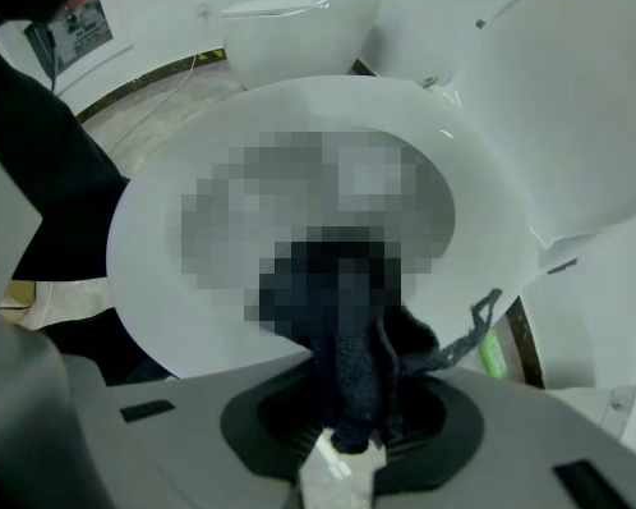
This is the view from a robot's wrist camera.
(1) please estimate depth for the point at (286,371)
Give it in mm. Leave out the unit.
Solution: 78
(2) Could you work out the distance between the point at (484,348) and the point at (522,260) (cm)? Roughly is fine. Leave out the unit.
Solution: 57
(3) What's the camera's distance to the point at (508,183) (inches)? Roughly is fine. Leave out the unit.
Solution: 7
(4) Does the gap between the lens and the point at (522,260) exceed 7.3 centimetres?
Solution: Yep
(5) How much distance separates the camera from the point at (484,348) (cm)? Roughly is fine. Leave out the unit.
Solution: 48
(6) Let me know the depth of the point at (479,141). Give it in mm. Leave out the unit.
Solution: 196
